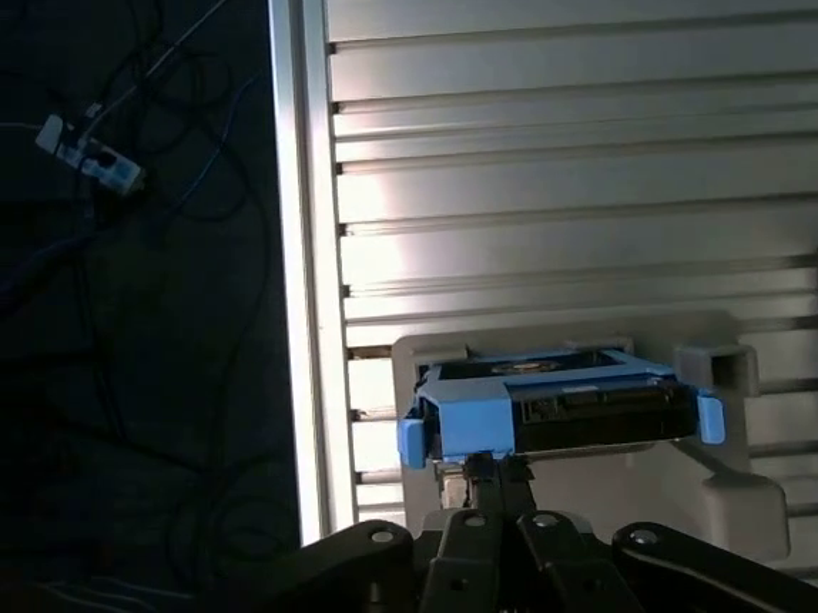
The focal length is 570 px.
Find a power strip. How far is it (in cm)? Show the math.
Pixel: (109, 167)
Edge pixels: (43, 128), (140, 187)
Span in the image = √((140 − 43)² + (187 − 128)²) = 114 px
Actual span ≈ 23.1 cm
Distance from the camera = focal length × actual span / span in the image = 570 × 23.1 / 114 = 115.5 cm
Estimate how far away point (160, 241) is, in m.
1.172
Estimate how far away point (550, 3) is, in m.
0.365
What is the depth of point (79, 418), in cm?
115.9
